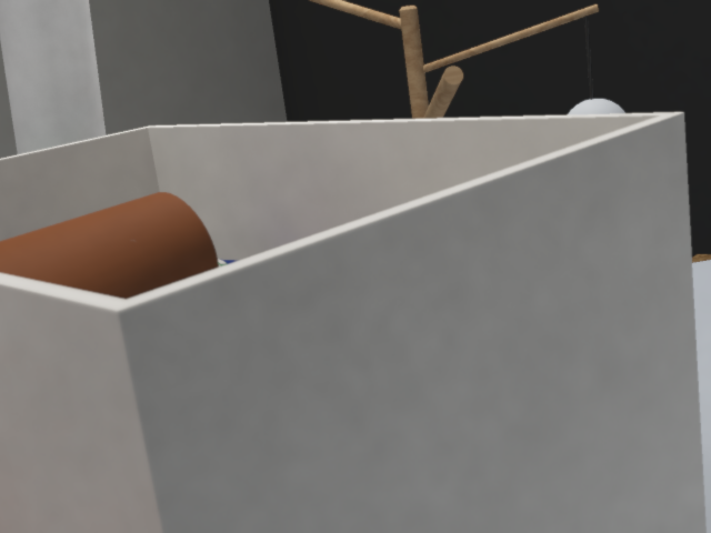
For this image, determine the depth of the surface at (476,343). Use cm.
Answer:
Looking through the camera, the surface at (476,343) is about 31.8 cm away.
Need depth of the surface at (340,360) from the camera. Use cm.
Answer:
The camera sees the surface at (340,360) at a depth of 27.7 cm.
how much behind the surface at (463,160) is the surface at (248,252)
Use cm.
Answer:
The extra depth of the surface at (248,252) over the surface at (463,160) is 14.2 cm.
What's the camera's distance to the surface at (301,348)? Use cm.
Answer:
The surface at (301,348) is at a depth of 26.6 cm.
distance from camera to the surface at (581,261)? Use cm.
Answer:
The surface at (581,261) lies at roughly 35.6 cm from the camera.
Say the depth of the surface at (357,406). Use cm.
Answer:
In this image, the depth of the surface at (357,406) is roughly 28.3 cm.
